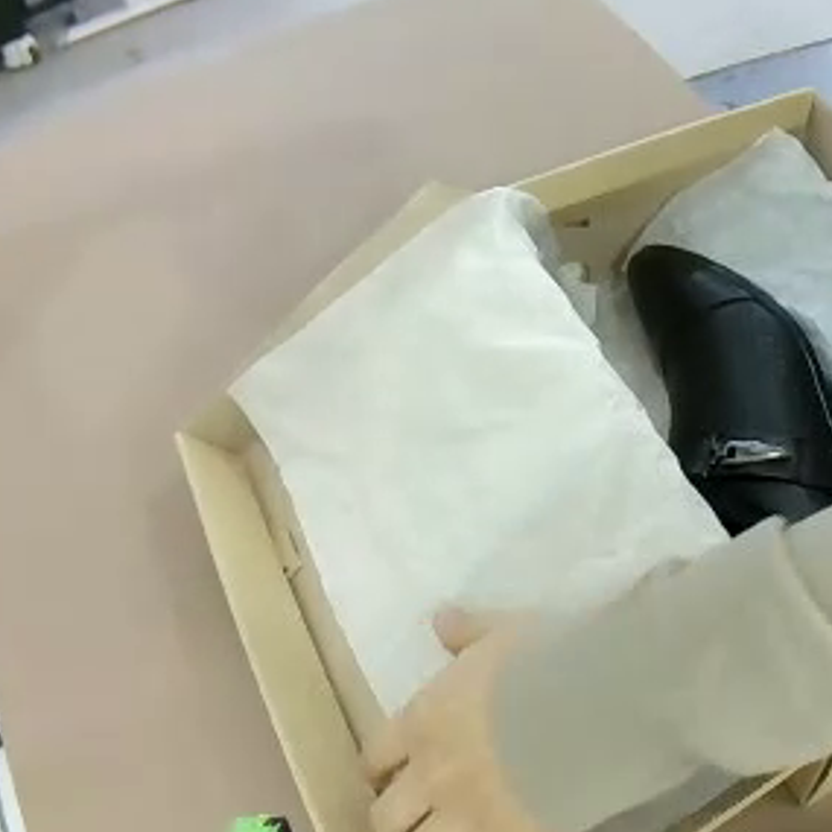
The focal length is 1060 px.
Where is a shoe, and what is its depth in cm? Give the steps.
Location: (757, 436)
Edges: (671, 405), (807, 345)
Size in the image = sqrt((807 - 671)^2 + (405 - 345)^2) = 149 px
Real size ≈ 6.8 cm
Depth = focal length * real size / size in the image = 1060 * 6.8 / 149 = 48.4 cm
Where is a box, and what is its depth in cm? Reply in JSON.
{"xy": [316, 699], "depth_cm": 48.0}
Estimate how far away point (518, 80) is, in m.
0.771
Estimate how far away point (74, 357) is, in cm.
69.6
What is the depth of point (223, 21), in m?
2.406
